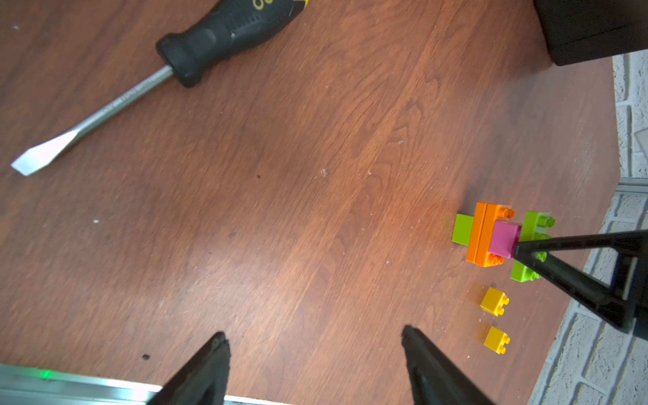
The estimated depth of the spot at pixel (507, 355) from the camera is 41.9 centimetres.
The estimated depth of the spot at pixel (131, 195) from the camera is 12.4 centimetres.
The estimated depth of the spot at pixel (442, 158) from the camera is 23.9 centimetres.
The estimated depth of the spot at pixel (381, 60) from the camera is 18.4 centimetres.
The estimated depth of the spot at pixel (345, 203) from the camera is 19.2 centimetres.
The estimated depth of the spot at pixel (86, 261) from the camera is 11.9 centimetres.
